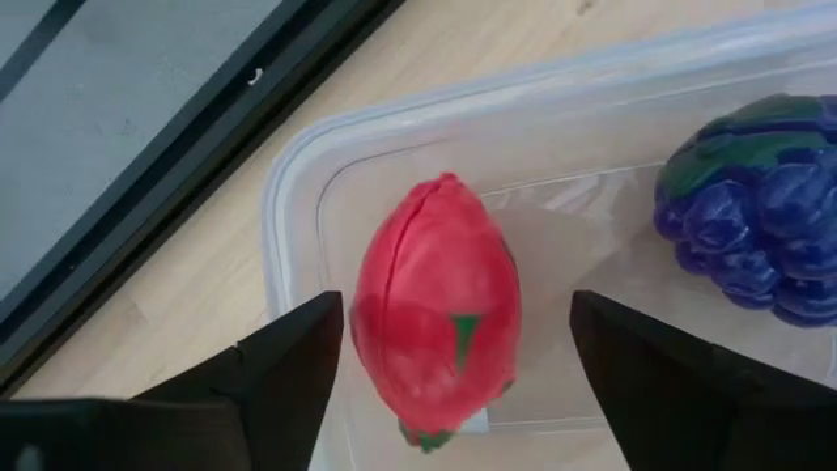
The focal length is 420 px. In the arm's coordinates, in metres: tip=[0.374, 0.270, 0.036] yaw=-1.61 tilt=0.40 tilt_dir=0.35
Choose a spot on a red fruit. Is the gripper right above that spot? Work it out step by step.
Red fruit: at (438, 308)
Spot straight below the gripper: (461, 313)
Gap right in the picture ≈ -0.004 m
Gap up in the picture ≈ 0.003 m
Picture right, in the arm's axes = (cos(yaw), sin(yaw)) = (cos(-1.61), sin(-1.61)) = (-0.039, -0.999)
Picture up, in the arm's axes = (-sin(yaw), cos(yaw)) = (0.999, -0.039)
Move = gap right × picture right + gap up × picture up = -0.004 × (-0.039, -0.999) + 0.003 × (0.999, -0.039) = (0.003, 0.004) m
Goal = tip + move = (0.374, 0.270) + (0.003, 0.004) = (0.377, 0.274) m
Distance to move = √(0.003² + 0.004²) = 0.005 m
Lined up (within 0.02 m)? 0.005 < 0.02, so yes
